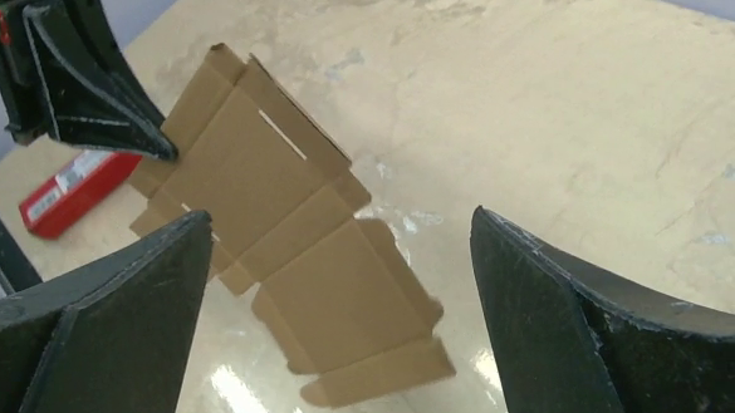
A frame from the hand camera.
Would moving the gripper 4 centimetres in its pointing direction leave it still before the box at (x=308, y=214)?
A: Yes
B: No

A: Yes

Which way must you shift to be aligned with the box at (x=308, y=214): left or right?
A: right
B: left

B: left

